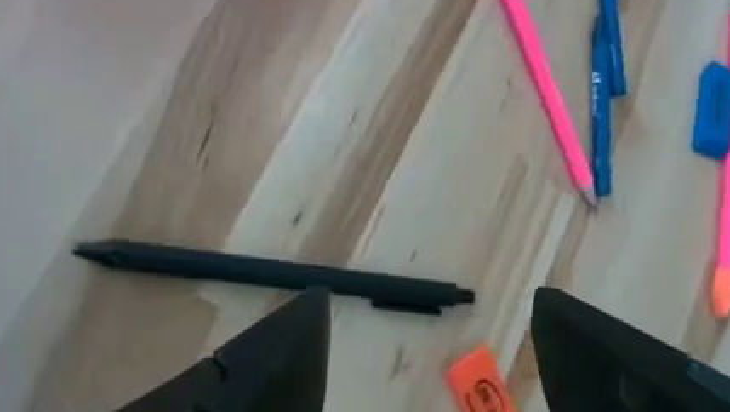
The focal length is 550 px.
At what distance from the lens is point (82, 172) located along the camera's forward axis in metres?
0.181

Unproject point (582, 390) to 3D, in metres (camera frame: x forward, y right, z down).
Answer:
(0.083, 0.034, 0.029)

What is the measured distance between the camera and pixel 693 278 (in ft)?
0.923

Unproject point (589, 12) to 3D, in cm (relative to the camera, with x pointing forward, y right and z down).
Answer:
(26.6, 11.0, -9.5)

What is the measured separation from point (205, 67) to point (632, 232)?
0.690 ft

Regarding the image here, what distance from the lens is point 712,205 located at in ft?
0.952

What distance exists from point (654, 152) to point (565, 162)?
0.196 feet

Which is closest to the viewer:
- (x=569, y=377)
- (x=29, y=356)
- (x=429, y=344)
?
(x=569, y=377)

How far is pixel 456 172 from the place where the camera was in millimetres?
232

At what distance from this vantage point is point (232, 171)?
0.198 meters

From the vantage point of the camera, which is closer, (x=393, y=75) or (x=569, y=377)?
(x=569, y=377)

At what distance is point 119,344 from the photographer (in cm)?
18.1

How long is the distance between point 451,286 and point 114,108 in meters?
0.138

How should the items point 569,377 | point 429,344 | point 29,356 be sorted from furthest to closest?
point 429,344 > point 29,356 > point 569,377

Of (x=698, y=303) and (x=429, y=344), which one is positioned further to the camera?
(x=698, y=303)

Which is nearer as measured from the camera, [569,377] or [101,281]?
[569,377]

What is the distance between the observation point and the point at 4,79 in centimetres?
17.5

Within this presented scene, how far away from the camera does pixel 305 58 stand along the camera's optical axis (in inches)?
8.32

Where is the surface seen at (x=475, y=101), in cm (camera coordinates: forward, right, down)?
(23.8, 4.8, -4.5)

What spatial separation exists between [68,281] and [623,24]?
270 mm

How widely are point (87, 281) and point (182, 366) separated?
41 mm

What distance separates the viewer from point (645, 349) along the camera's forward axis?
0.076 metres

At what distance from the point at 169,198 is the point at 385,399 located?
0.361 ft
